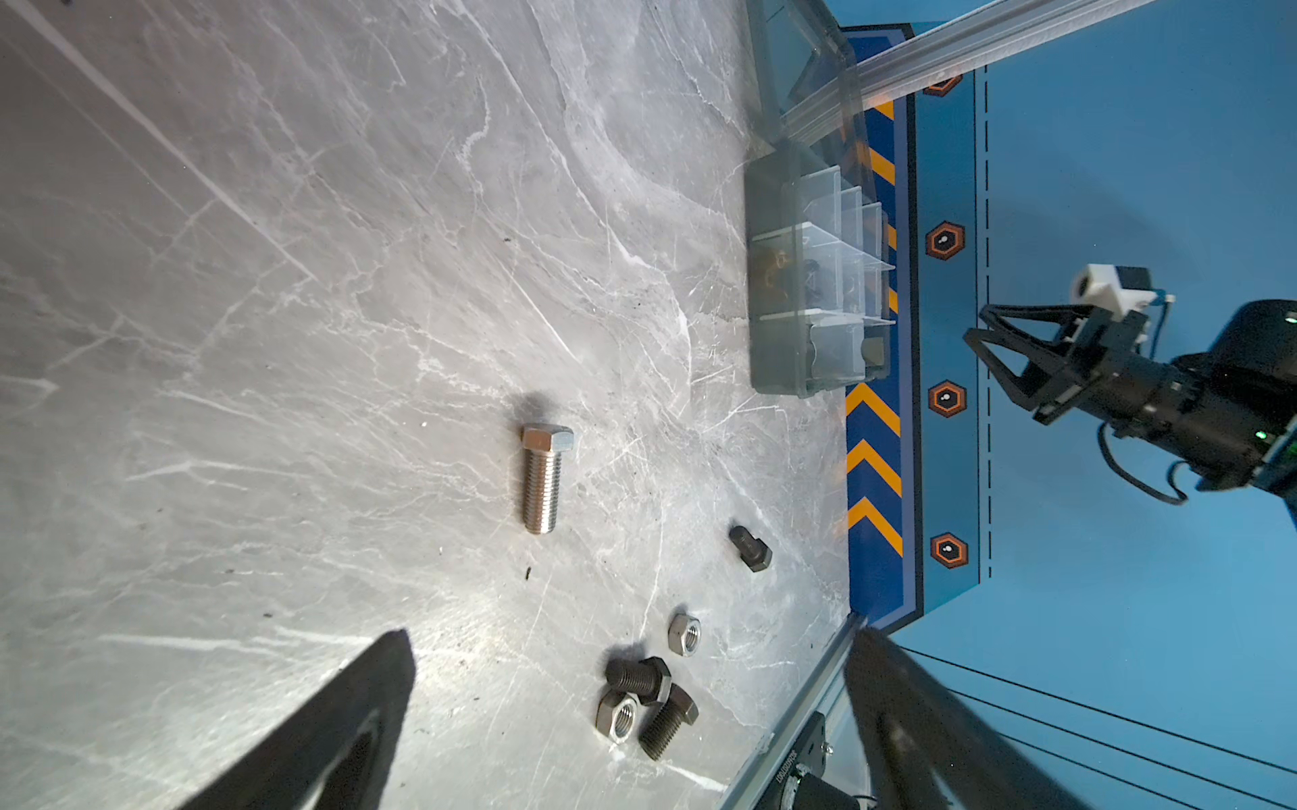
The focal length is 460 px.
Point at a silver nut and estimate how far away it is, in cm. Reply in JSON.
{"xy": [686, 628], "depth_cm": 32.2}
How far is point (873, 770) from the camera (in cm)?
9.1
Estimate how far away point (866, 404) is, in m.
0.682
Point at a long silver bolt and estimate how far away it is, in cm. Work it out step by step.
Location: (547, 440)
Opposite edges: (548, 424), (548, 532)
Apparent size = 532 - 424 = 108 px
True size ≈ 5.2 cm
Depth = focal length * true size / apparent size = 460 * 5.2 / 108 = 22.1 cm
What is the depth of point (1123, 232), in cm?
50.1
